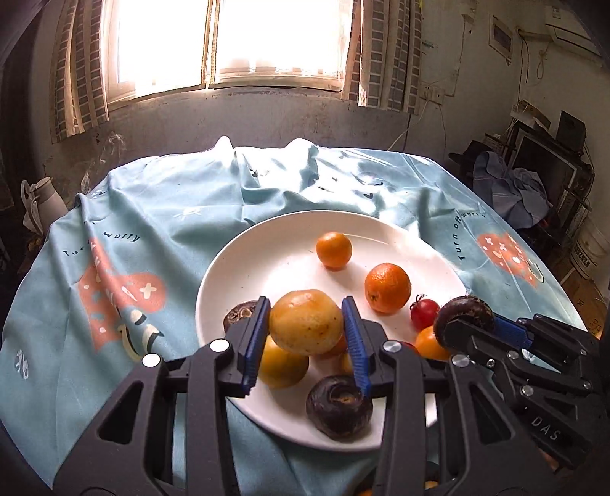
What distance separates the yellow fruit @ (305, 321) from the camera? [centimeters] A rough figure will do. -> 10 centimeters.
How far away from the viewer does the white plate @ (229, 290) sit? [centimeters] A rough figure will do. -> 20 centimeters.
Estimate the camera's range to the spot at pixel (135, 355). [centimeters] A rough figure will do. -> 14 centimeters.
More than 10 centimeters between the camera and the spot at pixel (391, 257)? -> Yes.
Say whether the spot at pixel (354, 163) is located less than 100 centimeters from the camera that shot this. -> Yes.
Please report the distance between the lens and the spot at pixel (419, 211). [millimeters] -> 319 millimeters.
